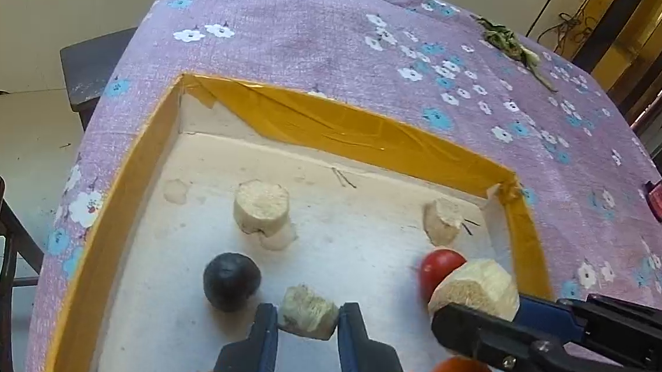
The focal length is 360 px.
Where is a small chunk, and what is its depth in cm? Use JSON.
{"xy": [308, 312], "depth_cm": 11.1}
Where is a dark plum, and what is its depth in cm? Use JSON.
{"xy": [230, 280], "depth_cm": 14.6}
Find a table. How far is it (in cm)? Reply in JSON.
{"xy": [311, 12], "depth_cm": 33.3}
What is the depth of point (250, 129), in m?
0.206
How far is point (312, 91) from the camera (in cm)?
26.8
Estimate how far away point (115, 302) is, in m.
0.141
